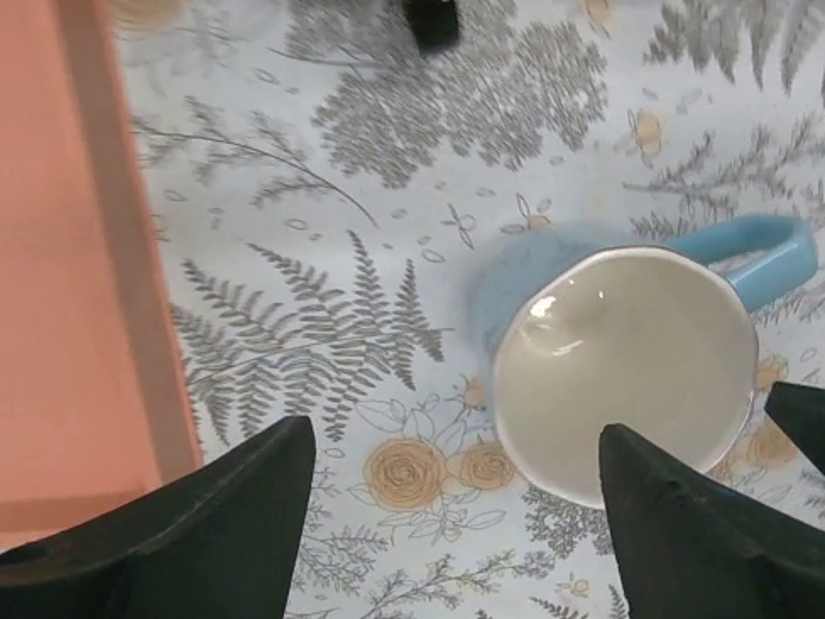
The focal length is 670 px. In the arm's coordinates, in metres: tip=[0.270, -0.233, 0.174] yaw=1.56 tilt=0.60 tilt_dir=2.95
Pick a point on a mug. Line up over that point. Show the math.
Mug: pixel (626, 367)
Where the gripper would land: (417, 300)
Gap right in the image: about 0.067 m
Gap up in the image: about -0.007 m
Image right, in the arm's axes = (cos(yaw), sin(yaw)) = (cos(1.56), sin(1.56)) = (0.011, 1.000)
Image up, in the arm's axes = (-sin(yaw), cos(yaw)) = (-1.000, 0.011)
Move = gap right * image right + gap up * image up = 0.067 * (0.011, 1.000) + (-0.007) * (-1.000, 0.011) = (0.008, 0.067) m
Target = tip + move = (0.270, -0.233) + (0.008, 0.067) = (0.278, -0.166) m
Distance to move = sqrt(0.008^2 + 0.067^2) = 0.067 m
Lined up before the move (within 0.02 m)? 0.067 >= 0.02, so no
